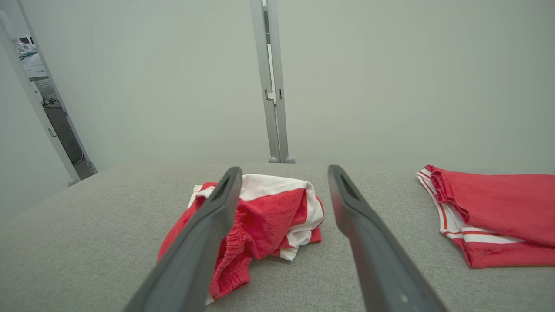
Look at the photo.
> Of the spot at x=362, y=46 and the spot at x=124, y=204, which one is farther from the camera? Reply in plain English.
Farther: the spot at x=362, y=46
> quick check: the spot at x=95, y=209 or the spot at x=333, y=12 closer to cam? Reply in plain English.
the spot at x=95, y=209
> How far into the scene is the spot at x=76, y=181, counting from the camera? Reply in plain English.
Its depth is about 36.5 inches.
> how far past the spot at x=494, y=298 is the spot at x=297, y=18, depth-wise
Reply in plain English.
Roughly 18.3 inches farther from the camera.
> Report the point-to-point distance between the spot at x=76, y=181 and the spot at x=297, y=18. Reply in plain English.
Roughly 44.4 inches.
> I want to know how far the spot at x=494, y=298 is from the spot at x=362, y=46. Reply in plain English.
That's roughly 26.0 inches.
